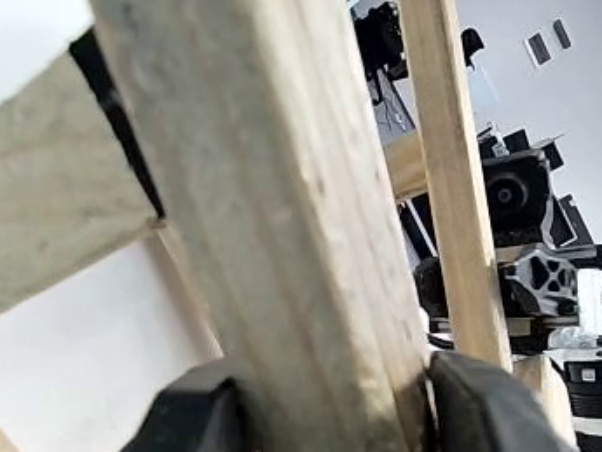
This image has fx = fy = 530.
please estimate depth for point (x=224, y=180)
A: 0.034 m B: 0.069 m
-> B: 0.069 m
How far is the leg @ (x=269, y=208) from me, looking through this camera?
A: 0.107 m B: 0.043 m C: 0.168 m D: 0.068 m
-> D: 0.068 m
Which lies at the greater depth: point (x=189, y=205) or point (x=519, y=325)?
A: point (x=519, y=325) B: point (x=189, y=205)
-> A: point (x=519, y=325)
